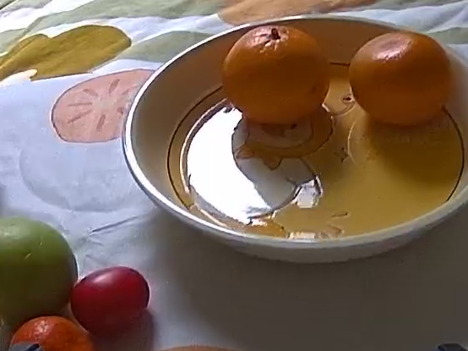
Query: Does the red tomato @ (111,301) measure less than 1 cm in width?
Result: no
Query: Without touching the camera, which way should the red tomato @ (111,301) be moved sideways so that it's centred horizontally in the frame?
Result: right
